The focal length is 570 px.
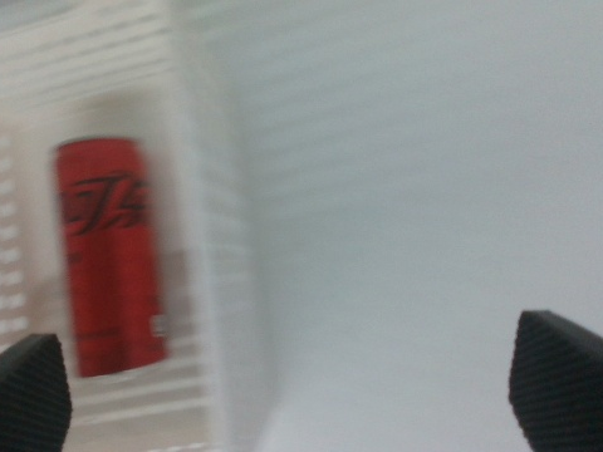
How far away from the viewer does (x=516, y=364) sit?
12.0cm

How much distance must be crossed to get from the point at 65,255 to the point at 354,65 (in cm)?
22.0

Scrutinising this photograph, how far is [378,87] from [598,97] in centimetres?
13.1

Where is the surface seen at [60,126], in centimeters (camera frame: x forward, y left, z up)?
(39.2, 16.9, 7.0)

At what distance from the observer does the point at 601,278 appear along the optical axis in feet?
1.17

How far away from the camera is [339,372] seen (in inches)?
15.12

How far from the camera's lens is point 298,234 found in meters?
0.38

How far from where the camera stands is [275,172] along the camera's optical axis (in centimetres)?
38.6

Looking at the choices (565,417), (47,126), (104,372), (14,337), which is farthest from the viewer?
(47,126)

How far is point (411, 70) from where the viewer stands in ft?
1.24

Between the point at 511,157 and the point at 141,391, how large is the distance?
281 millimetres

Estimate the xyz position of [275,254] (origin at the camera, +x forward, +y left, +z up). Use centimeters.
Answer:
(38.4, 1.7, -1.9)

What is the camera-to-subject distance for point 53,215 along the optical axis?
37.9cm

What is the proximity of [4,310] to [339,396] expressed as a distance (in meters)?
0.22

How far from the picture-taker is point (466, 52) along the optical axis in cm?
37.2

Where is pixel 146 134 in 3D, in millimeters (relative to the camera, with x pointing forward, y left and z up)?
(384, 106, 62)

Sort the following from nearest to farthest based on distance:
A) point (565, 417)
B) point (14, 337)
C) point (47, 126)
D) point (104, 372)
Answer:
point (565, 417)
point (104, 372)
point (14, 337)
point (47, 126)

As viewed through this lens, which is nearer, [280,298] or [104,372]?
[104,372]

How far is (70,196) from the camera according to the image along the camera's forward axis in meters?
0.32

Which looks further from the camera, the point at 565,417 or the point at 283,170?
the point at 283,170

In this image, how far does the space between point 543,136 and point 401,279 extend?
0.12 m

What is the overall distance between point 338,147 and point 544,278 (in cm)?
15.3
